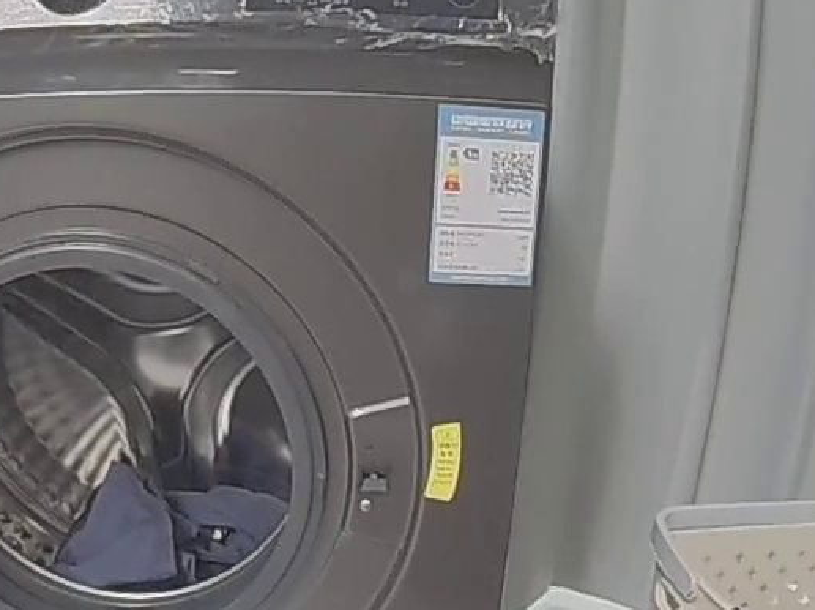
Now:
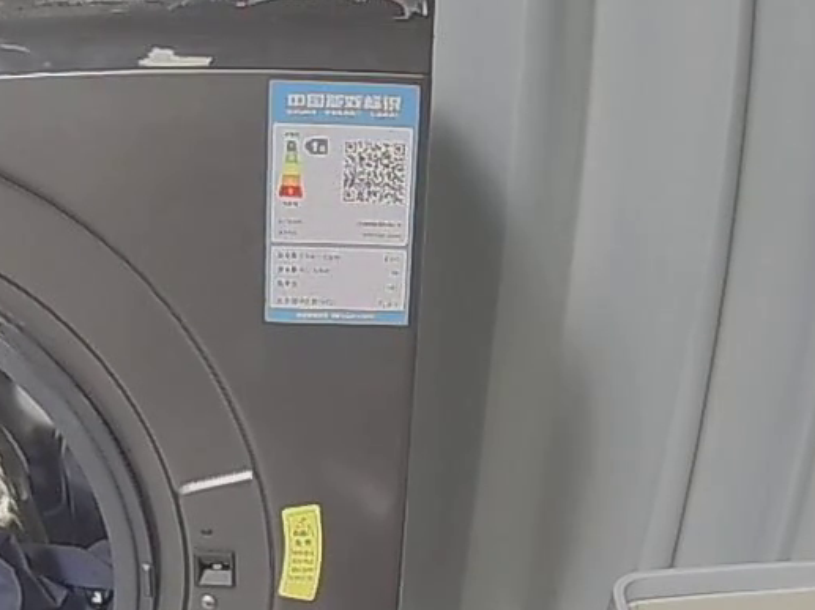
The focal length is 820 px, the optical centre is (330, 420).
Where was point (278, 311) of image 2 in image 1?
[437, 274]
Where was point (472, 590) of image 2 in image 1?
[516, 542]
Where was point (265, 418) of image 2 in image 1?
[422, 355]
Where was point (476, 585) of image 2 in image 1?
[519, 538]
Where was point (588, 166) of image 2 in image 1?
[616, 169]
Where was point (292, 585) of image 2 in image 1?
[435, 489]
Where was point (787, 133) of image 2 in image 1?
[788, 141]
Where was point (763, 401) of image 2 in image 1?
[768, 375]
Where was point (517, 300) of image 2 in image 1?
[558, 285]
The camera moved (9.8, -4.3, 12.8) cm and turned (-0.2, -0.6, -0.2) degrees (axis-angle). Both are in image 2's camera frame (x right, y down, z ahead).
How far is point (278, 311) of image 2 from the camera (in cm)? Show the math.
Same point in image 1: (437, 274)
Lens distortion: small
Without the rotation = (437, 274) rotated by (0.2, 0.6, 0.2) degrees = (446, 271)
Shift in x = 446 − 278 = 168 px
Pixels from centre = 446 − 330 = 116 px
Depth = (focal length × move right − pixels from centre × move ahead) ÷ shift = (820 × 9.8 − 116 × 12.8) ÷ 168 = (8036 − 1484.8) ÷ 168 = 6551.2 ÷ 168 = 39.0 cm
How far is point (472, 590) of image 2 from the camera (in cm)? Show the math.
Same point in image 1: (516, 542)
Lens distortion: small
Without the rotation = (516, 542) rotated by (0.2, 0.6, 0.2) degrees = (525, 540)
Shift in x = 525 − 472 = 53 px
Pixels from centre = 525 − 330 = 195 px
Depth = (focal length × move right − pixels from centre × move ahead) ÷ shift = (820 × 9.8 − 195 × 12.8) ÷ 53 = (8036 − 2496) ÷ 53 = 5540 ÷ 53 = 104.5 cm
